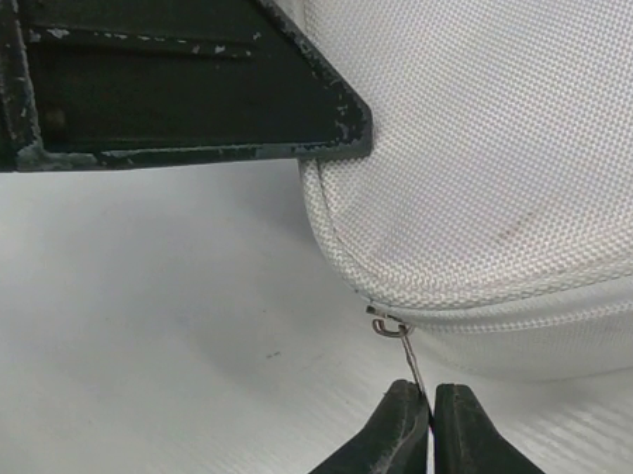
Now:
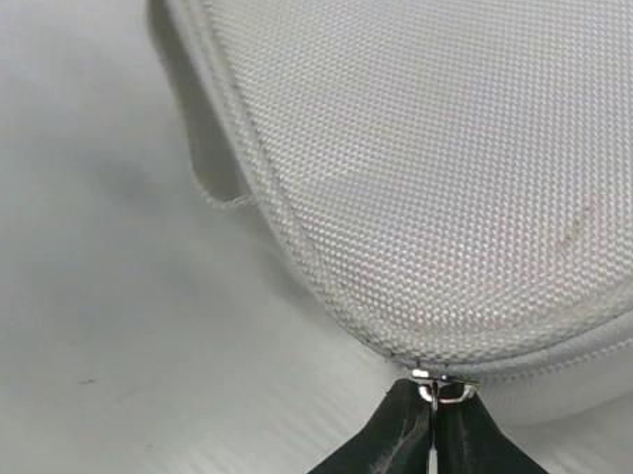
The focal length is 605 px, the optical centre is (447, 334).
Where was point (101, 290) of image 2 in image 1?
[270, 269]
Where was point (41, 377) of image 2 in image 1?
[231, 355]
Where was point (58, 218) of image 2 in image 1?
[213, 210]
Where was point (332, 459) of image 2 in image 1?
on the gripper
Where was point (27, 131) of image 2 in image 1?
hidden
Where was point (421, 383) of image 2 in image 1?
moved
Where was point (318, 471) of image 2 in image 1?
on the gripper
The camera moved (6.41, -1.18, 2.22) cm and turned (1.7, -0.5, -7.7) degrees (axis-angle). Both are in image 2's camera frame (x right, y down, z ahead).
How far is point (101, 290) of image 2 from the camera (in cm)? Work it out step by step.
In image 1: (270, 269)
Lens distortion: small
Without the rotation = (270, 269) rotated by (-1.7, 0.5, 7.7) degrees = (285, 265)
Disparity in x = 285 − 101 = 184 px
Pixels from centre = 285 − 447 = -162 px
Depth = (focal length × move right − pixels from centre × move ahead) ÷ disparity = (605 × 6.41 − (-162) × 2.22) ÷ 184 = (3878.05 − (-359.64)) ÷ 184 = 4237.69 ÷ 184 = 23.0 cm
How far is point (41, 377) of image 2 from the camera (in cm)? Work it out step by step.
In image 1: (231, 355)
Lens distortion: too large to triangulate
Estimated depth ≈ 21.7 cm
